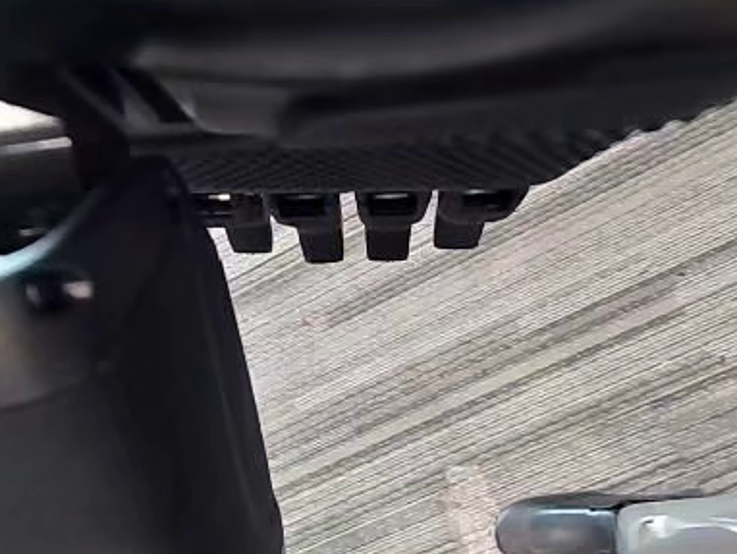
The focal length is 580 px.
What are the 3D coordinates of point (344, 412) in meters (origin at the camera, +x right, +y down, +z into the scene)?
(-0.025, 0.143, 0.601)

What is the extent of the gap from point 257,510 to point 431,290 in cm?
54.9

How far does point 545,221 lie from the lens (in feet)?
1.964

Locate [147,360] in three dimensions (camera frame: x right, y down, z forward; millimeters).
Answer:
(-18, 7, 47)

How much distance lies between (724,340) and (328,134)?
0.589m

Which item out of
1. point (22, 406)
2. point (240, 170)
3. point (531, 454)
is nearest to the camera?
point (22, 406)

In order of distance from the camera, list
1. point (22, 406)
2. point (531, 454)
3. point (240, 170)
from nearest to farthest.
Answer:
point (22, 406) → point (240, 170) → point (531, 454)

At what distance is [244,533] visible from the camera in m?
0.059

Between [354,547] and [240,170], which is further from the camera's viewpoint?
[354,547]

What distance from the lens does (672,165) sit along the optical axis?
1.929 ft

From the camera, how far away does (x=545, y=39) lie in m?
0.050

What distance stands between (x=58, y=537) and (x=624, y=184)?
62.3cm

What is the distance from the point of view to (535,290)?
581 millimetres

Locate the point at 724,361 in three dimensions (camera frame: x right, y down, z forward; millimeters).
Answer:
(317, 77, 538)

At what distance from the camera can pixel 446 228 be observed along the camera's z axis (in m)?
0.133

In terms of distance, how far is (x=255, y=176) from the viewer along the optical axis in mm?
73

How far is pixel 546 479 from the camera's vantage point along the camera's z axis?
1.766 ft

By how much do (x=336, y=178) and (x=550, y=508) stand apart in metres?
0.522

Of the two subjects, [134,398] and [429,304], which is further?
[429,304]

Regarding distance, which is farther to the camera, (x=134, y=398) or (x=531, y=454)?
(x=531, y=454)

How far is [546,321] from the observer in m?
0.571

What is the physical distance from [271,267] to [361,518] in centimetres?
29.3

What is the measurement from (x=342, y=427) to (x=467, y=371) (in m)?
0.142
